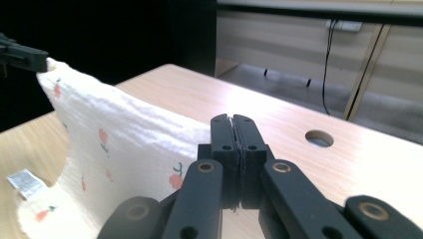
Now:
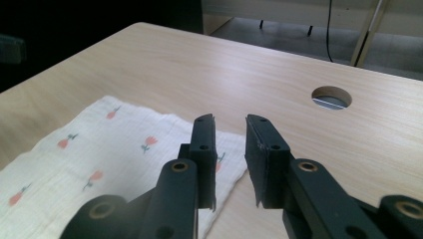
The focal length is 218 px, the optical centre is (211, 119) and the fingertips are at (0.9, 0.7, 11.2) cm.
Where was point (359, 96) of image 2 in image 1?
[339, 139]
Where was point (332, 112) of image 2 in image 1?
[319, 148]
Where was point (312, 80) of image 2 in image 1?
[305, 124]
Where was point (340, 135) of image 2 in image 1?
[324, 165]
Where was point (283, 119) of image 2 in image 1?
[283, 150]
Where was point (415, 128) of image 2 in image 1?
[378, 166]
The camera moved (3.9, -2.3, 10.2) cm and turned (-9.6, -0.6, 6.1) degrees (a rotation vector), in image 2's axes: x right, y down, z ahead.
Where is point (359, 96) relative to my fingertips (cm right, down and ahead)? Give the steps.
In image 1: (339, 139)
Lens distortion: small
Without the rotation = (339, 139) rotated by (9.6, 0.6, -6.1) degrees = (342, 88)
Disparity in x = 342 - 359 = -17 px
Pixels from centre = 342 - 211 = 131 px
Depth = (focal length · move right - pixels from centre · move ahead) / disparity = (218 · 3.9 - 131 · 10.2) / (-17) = (850.2 - 1336.2) / (-17) = -486 / (-17) = 28.6 cm
Right of the camera ≈ 19.8 cm
Down from the camera ≈ -3.1 cm
Offset = (right, down, depth) - fingertips = (19.8, -3.1, 28.6) - (0.9, 0.7, 11.2) = (18.9, -3.8, 17.4) cm
Would closing now pinch that exact spot? no
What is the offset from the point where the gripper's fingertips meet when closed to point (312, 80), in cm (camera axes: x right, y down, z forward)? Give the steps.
In image 1: (305, 124)
Lens distortion: small
Without the rotation = (305, 124) rotated by (9.6, 0.6, -6.1) degrees = (307, 77)
Disparity in x = 307 - 312 = -5 px, too small to triangulate
Estimated depth ≈ 32.5 cm
Right of the camera ≈ 15.3 cm
Down from the camera ≈ -5.9 cm
Offset = (right, down, depth) - fingertips = (15.3, -5.9, 32.5) - (0.9, 0.7, 11.2) = (14.4, -6.6, 21.3) cm
Would closing now pinch that exact spot? no
